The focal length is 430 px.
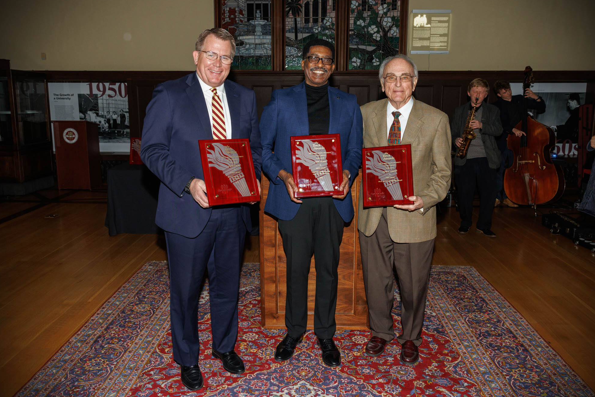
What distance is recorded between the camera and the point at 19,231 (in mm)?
5441

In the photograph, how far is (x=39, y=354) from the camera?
2.78m

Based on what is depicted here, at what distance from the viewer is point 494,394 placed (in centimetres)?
240

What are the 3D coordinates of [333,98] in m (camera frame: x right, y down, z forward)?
(0.21, -0.58, 2.47)

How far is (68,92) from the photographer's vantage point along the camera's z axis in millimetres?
8332

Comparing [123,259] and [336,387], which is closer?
[336,387]

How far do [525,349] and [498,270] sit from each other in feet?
5.05

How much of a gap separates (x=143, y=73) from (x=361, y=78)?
4039 millimetres

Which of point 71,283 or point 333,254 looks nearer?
point 333,254

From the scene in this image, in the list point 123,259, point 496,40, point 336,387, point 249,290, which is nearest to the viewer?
point 336,387

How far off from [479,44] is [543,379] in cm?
669

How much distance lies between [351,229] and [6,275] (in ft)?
10.8

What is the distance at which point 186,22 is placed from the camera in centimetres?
795

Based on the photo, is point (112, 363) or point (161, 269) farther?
point (161, 269)

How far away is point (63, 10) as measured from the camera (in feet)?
26.6

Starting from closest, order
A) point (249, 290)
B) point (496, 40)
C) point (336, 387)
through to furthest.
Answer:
point (336, 387) → point (249, 290) → point (496, 40)

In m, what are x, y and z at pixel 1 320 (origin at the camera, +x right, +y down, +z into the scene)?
(-2.19, 0.90, 3.20)

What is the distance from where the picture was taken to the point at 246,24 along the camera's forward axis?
7.83 m

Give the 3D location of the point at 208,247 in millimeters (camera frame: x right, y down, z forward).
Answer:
(-475, 261, 2303)

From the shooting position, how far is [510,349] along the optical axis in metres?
2.88

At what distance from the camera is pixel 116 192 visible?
5.30 meters

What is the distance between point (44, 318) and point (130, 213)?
2242 millimetres

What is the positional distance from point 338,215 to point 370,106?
27.4 inches
